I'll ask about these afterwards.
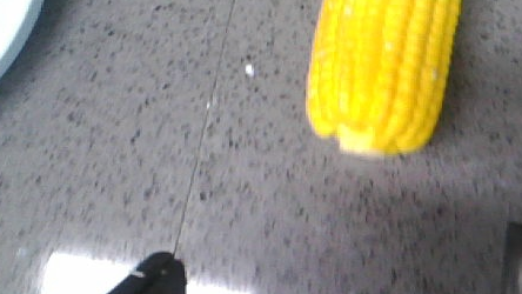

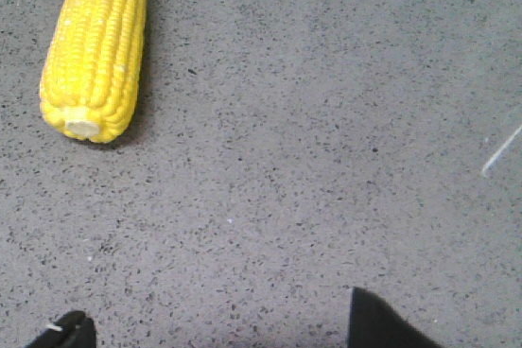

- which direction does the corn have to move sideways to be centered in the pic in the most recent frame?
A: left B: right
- B
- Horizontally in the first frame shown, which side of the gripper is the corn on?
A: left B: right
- B
